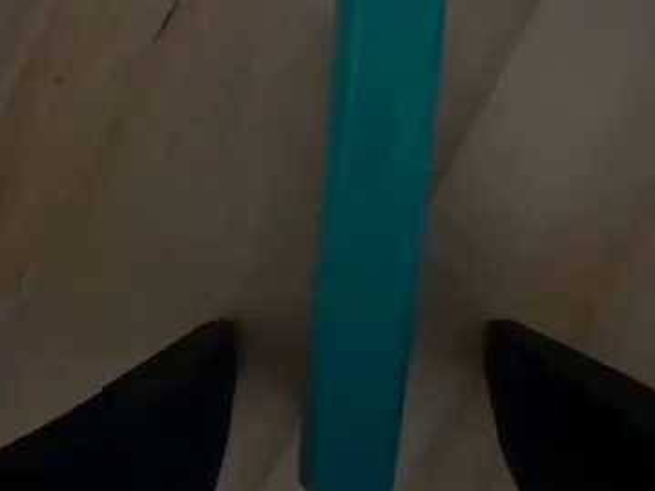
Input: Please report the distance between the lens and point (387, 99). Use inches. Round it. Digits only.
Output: 3
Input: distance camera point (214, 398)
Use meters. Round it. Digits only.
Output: 0.09
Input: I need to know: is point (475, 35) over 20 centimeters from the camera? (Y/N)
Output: N
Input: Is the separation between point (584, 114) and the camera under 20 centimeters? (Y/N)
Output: Y
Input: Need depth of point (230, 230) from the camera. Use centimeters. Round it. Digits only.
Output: 10
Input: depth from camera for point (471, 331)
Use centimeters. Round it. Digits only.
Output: 11
